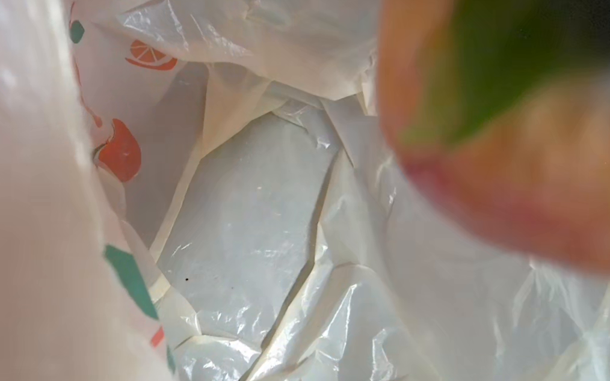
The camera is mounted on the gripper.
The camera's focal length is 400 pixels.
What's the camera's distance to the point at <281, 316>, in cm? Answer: approximately 26.1 centimetres
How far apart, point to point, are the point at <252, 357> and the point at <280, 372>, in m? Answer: approximately 0.019 metres
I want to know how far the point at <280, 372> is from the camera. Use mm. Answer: approximately 239 millimetres
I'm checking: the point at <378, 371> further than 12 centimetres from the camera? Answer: yes
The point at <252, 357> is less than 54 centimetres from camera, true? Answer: yes
